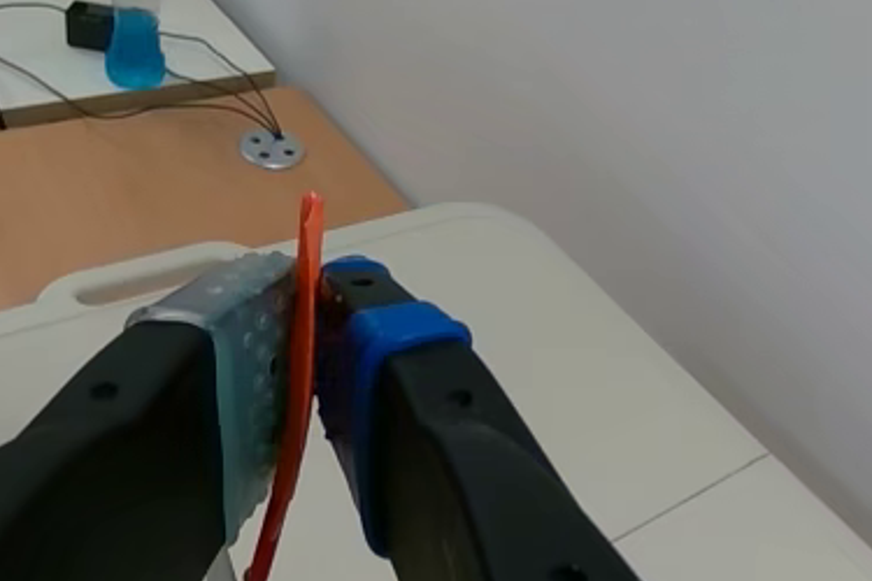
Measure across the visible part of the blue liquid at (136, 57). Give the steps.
Real size: about 9.1 cm
Endpoints: (136, 10), (136, 89)
Size in pixels = 89 - 10 = 79 px
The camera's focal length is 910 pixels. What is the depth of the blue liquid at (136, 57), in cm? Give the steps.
Distance = focal length * real size / size in pixels = 910 * 9.1 / 79 = 104.8 cm
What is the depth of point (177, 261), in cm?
58.1
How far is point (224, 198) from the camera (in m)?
0.976
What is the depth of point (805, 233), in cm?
64.9
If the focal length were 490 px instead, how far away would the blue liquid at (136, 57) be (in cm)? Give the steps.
Distance = focal length * real size / size in pixels = 490 * 9.1 / 79 = 56.4 cm
